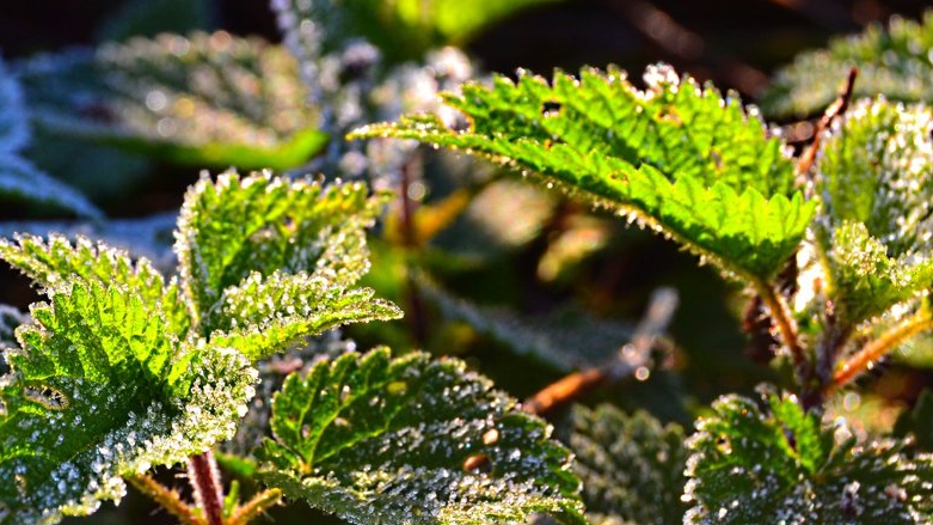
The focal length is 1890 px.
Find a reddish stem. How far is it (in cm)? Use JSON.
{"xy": [214, 514], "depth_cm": 22.4}
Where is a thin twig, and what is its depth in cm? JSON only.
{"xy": [617, 365], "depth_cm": 29.0}
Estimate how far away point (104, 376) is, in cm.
20.8
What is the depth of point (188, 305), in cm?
22.2
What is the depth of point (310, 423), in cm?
21.9
